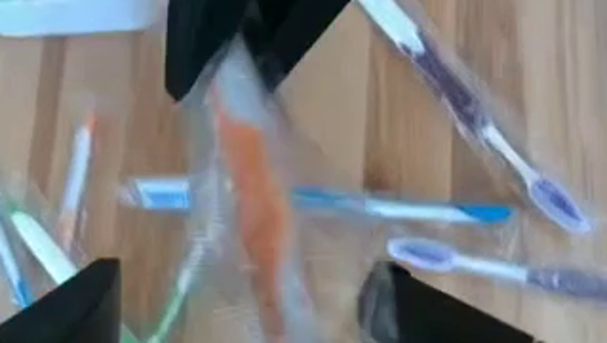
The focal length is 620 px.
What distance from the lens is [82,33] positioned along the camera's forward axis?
35.9 cm

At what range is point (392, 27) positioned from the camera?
34.9 cm

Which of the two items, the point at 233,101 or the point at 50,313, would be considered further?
the point at 233,101

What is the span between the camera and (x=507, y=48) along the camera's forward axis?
1.137 ft

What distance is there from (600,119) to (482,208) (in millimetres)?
74

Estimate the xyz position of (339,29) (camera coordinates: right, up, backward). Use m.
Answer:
(0.018, 0.078, -0.353)

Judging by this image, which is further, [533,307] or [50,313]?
[533,307]

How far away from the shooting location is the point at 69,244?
1.077ft

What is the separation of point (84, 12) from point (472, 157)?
220 millimetres

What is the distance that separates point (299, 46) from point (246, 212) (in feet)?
0.14

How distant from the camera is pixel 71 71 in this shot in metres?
0.35

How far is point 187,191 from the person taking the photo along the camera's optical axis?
13.00 inches

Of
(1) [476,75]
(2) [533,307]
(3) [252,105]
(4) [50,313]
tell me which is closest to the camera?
(4) [50,313]

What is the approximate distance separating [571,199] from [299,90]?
0.14 metres

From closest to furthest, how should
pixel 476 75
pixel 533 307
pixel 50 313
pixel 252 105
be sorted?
pixel 50 313 → pixel 252 105 → pixel 533 307 → pixel 476 75

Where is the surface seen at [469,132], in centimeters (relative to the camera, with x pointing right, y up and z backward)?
(8.2, 2.0, -33.7)

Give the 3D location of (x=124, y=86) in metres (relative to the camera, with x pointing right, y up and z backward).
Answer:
(-0.104, 0.050, -0.350)

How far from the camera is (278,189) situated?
0.319 ft

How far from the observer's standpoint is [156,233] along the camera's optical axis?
33.2cm

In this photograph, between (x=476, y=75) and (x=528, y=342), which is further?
(x=476, y=75)

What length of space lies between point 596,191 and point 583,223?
1.8 centimetres

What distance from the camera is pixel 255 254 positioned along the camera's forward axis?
91 mm

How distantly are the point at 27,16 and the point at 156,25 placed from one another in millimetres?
74
